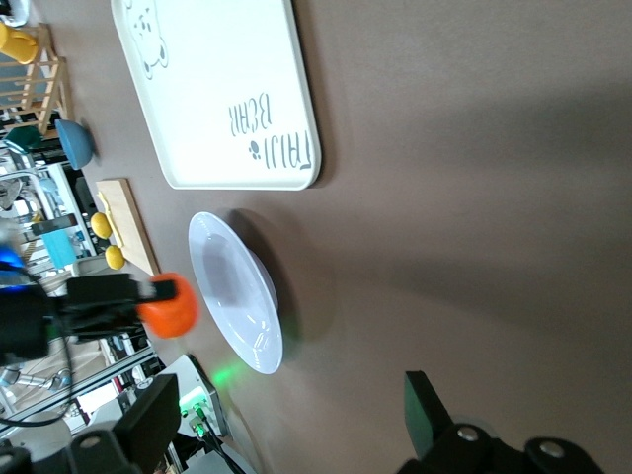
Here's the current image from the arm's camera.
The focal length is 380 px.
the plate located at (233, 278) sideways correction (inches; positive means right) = -4.0
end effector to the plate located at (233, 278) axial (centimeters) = 35.7
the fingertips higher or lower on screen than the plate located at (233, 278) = lower
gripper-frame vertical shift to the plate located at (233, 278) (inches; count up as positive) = -1.4
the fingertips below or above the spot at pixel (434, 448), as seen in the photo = above
